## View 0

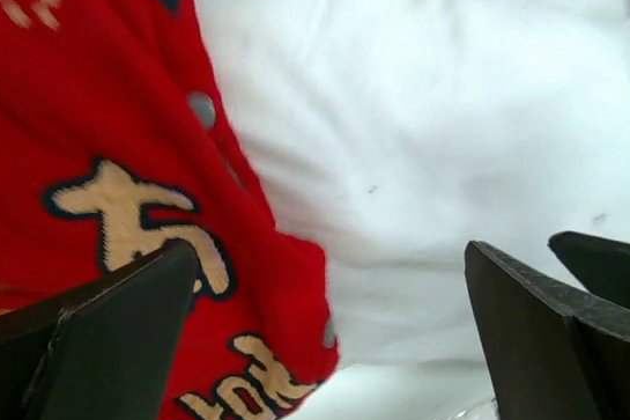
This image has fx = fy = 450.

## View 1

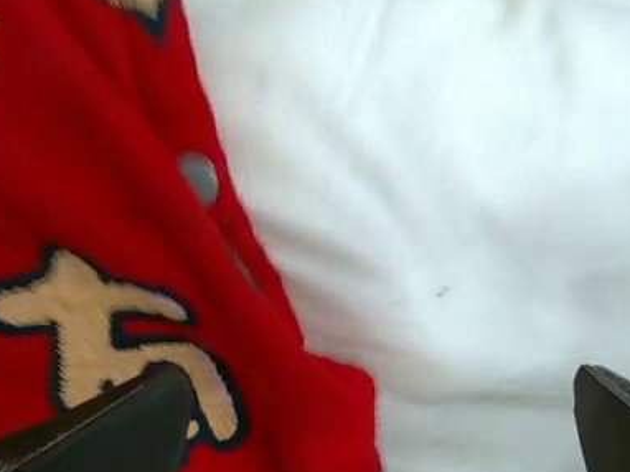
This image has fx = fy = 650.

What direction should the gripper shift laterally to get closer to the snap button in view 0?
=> Left.
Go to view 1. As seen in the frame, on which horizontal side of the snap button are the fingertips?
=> Right.
